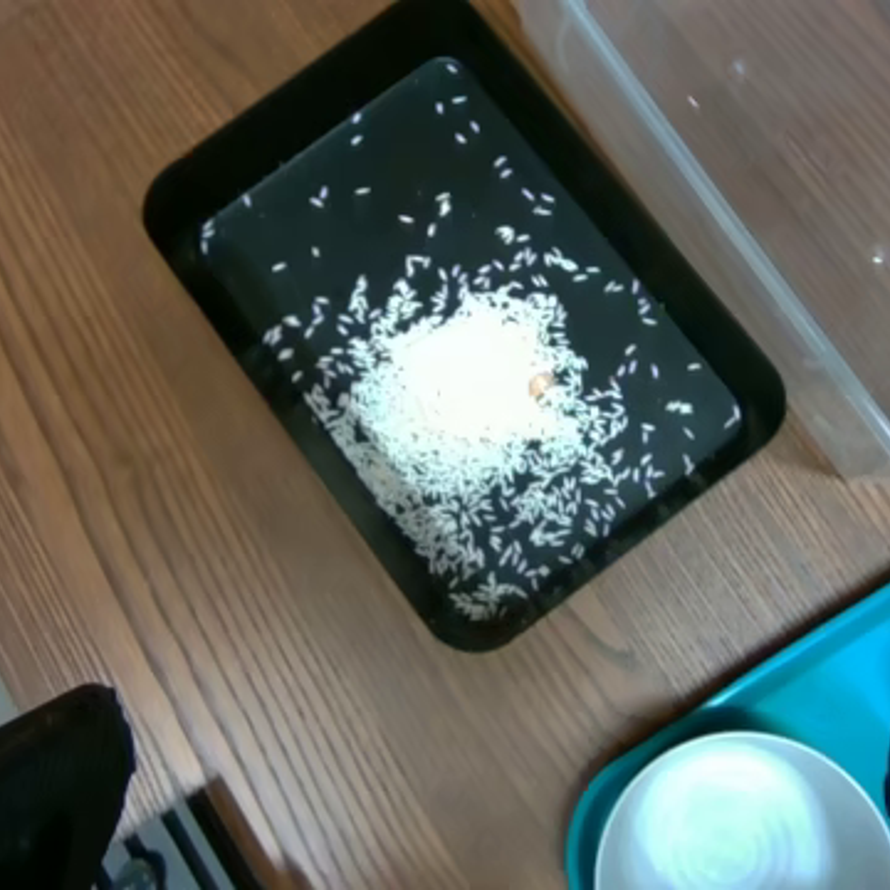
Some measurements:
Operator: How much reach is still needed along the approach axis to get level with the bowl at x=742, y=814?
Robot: 17.9 cm
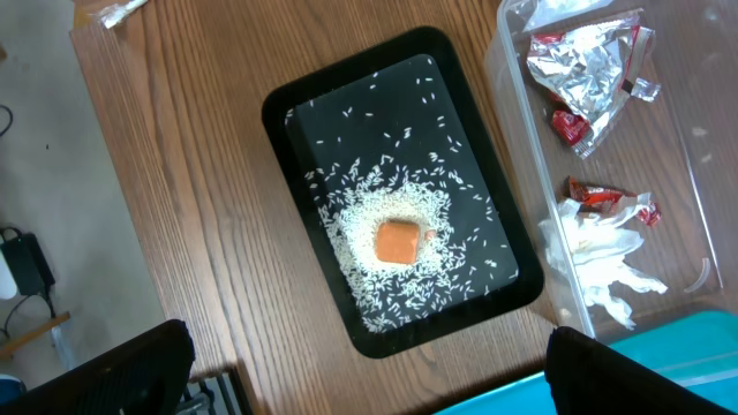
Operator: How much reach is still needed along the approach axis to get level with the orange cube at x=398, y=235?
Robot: 23.7 cm
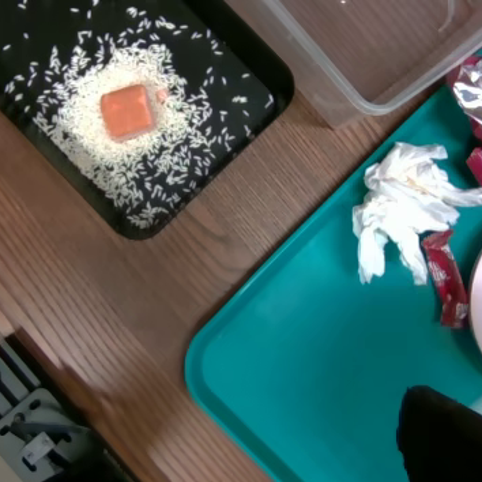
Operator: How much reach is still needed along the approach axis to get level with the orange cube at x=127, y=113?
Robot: 29.9 cm
